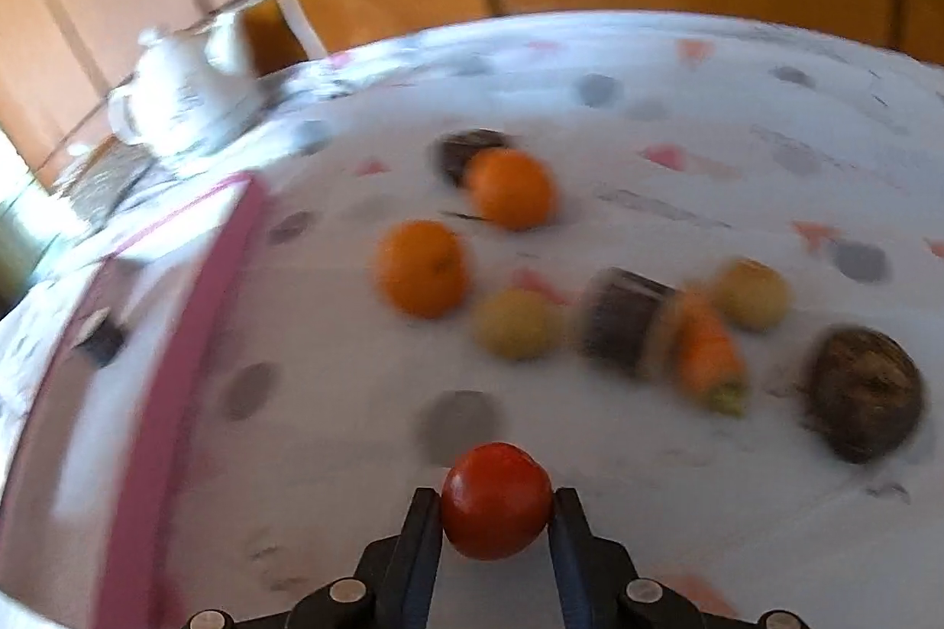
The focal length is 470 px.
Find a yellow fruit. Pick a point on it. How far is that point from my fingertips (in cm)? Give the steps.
Where the fingertips would meet: at (495, 506), depth ~ 12.9 cm
Yellow fruit: at (518, 324), depth ~ 15.8 cm
Ahead = object depth - fingertip depth = 15.8 - 12.9 = 2.9 cm
Right of the fingertips ~ 0.8 cm
Down from the fingertips ~ -5.4 cm
Straight-line distance = sqrt(ahead**2 + right**2 + down**2) = sqrt(2.9**2 + 0.8**2 + (-5.4)**2) = 6.2 cm
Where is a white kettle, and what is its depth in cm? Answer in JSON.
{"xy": [183, 107], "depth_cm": 35.6}
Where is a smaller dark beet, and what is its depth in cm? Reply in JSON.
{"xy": [455, 151], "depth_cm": 23.0}
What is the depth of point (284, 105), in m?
0.438
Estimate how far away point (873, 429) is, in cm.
10.5
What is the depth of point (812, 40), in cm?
24.7
